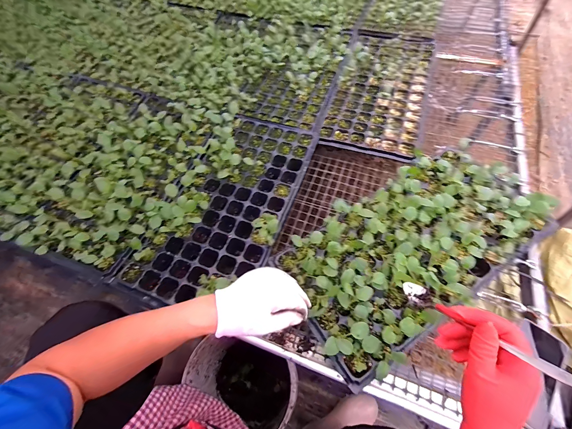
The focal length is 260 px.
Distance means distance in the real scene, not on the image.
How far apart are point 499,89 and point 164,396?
1.18m

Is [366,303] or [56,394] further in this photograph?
[366,303]

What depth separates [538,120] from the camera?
3.950ft

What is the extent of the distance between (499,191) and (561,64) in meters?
1.44

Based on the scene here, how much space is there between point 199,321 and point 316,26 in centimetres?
98.4

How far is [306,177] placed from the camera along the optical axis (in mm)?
687

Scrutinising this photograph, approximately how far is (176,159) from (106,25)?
72.5 cm

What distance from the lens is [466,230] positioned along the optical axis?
48.9 centimetres

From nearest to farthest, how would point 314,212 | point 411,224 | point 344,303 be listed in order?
1. point 344,303
2. point 411,224
3. point 314,212

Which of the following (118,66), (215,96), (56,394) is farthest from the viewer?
(118,66)

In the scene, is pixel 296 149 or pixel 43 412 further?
pixel 296 149

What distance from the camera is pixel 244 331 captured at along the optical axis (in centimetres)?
31.6

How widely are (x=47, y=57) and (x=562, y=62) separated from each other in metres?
2.27

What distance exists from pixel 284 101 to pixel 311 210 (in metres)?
0.36

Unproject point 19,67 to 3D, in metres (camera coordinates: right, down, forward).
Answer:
(-0.838, -0.462, 0.812)

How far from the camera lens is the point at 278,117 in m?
0.74

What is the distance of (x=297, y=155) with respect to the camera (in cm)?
67.7

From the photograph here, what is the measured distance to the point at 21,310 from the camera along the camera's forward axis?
86.1 cm

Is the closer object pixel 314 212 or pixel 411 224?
pixel 411 224

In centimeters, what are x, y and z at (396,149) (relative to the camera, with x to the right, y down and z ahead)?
(28.3, -16.6, 66.1)

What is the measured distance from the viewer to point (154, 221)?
1.791ft

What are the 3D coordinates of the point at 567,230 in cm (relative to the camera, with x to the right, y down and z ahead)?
(90.1, 5.0, 82.9)

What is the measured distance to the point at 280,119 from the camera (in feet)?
2.40
